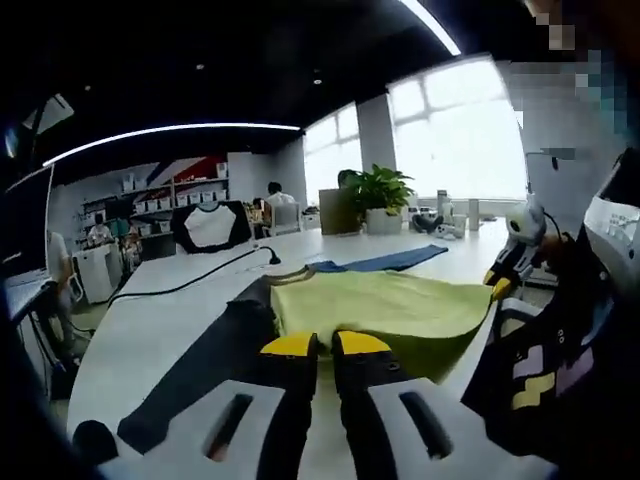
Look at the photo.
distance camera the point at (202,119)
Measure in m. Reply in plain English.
The point at (202,119) appears at a camera distance of 2.98 m.
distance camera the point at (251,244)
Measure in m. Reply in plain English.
The point at (251,244) appears at a camera distance of 1.06 m.
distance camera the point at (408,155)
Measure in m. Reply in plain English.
The point at (408,155) appears at a camera distance of 2.55 m.
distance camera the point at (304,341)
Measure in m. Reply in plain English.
The point at (304,341) appears at a camera distance of 0.09 m.
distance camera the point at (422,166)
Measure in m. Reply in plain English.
The point at (422,166) appears at a camera distance of 2.43 m.
